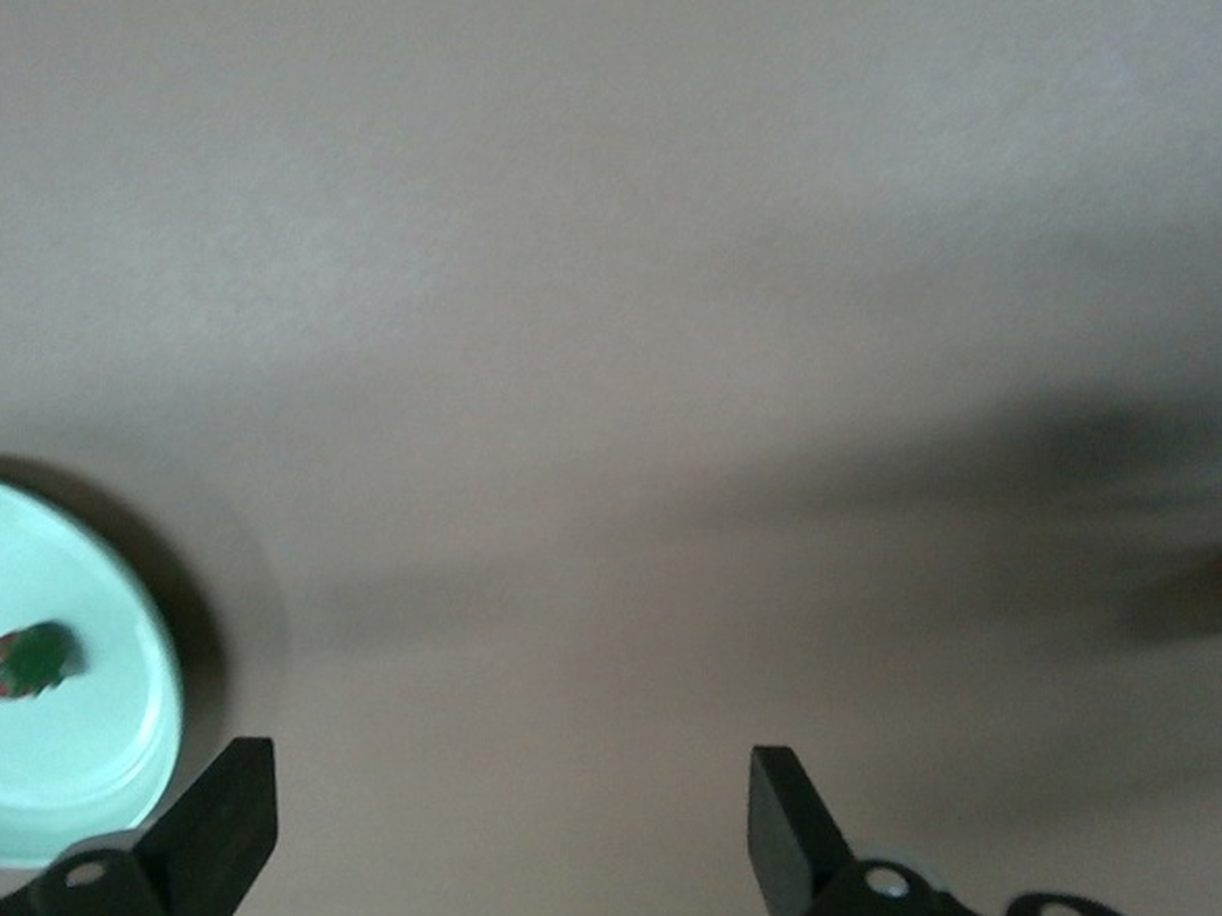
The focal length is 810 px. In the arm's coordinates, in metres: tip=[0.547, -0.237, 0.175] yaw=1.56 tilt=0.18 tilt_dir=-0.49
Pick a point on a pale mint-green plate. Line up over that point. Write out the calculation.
Pale mint-green plate: at (1, 779)
Spot straight below the gripper: (576, 526)
Error right in the picture ≈ -0.289 m
Error up in the picture ≈ -0.135 m
Picture right, in the arm's axes = (cos(yaw), sin(yaw)) = (cos(1.56), sin(1.56)) = (0.011, 1.000)
Picture up, in the arm's axes = (-sin(yaw), cos(yaw)) = (-1.000, 0.011)
Move = error right × picture right + error up × picture up = -0.289 × (0.011, 1.000) + (-0.135) × (-1.000, 0.011) = (0.132, -0.290) m
Target = tip + move = (0.547, -0.237) + (0.132, -0.290) = (0.679, -0.527) m
Length of the move = √(0.132² + (-0.290)²) = 0.319 m
Lined up before the move (within 0.02 m)? 0.319 ≥ 0.02, so no
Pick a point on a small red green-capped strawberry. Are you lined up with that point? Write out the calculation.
Small red green-capped strawberry: at (32, 658)
Spot straight below the gripper: (576, 526)
Error right in the picture ≈ -0.241 m
Error up in the picture ≈ -0.058 m
Picture right, in the arm's axes = (cos(yaw), sin(yaw)) = (cos(1.56), sin(1.56)) = (0.011, 1.000)
Picture up, in the arm's axes = (-sin(yaw), cos(yaw)) = (-1.000, 0.011)
Move = error right × picture right + error up × picture up = -0.241 × (0.011, 1.000) + (-0.058) × (-1.000, 0.011) = (0.055, -0.242) m
Target = tip + move = (0.547, -0.237) + (0.055, -0.242) = (0.602, -0.479) m
Length of the move = √(0.055² + (-0.242)²) = 0.248 m
Lined up (within 0.02 m)? 0.248 ≥ 0.02, so no
